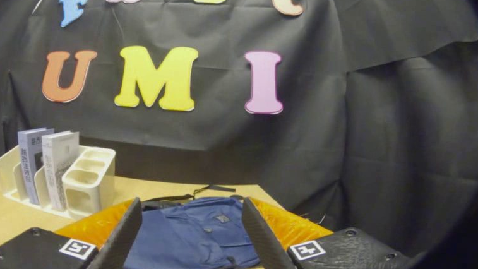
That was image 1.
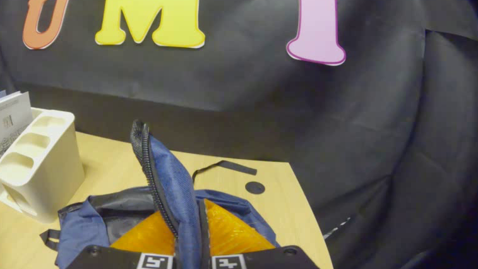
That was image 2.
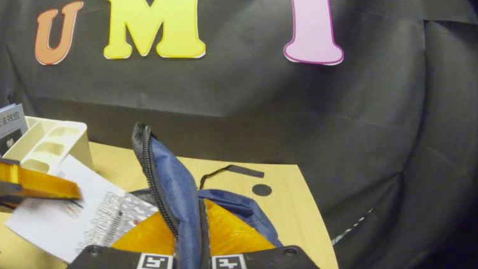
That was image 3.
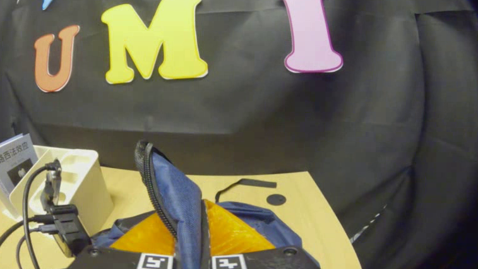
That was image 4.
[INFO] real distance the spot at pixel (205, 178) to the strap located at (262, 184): 181 mm
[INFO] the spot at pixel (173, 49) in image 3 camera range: 512 mm
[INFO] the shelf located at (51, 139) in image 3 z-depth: 335 mm
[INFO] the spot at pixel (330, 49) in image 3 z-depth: 449 mm
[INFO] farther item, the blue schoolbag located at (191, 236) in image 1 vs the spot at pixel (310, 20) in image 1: The spot at pixel (310, 20) in image 1
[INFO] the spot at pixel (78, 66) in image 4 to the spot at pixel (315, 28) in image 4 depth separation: 87 mm
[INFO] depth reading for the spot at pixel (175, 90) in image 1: 797 mm
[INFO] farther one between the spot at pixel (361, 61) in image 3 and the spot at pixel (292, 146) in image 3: The spot at pixel (292, 146) in image 3
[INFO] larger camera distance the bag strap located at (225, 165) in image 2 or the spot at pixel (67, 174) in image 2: The bag strap located at (225, 165) in image 2
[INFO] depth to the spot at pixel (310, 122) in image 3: 578 mm
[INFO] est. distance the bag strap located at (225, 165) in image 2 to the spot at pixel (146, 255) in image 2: 546 mm
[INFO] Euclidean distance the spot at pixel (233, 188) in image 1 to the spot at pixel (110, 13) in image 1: 1136 mm
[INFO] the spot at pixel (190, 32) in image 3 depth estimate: 491 mm
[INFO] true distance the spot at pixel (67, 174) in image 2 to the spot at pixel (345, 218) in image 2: 915 mm
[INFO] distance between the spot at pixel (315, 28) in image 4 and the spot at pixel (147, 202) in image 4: 694 mm
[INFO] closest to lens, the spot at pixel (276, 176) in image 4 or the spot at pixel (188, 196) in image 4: The spot at pixel (188, 196) in image 4
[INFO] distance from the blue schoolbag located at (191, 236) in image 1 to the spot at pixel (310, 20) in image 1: 1065 mm
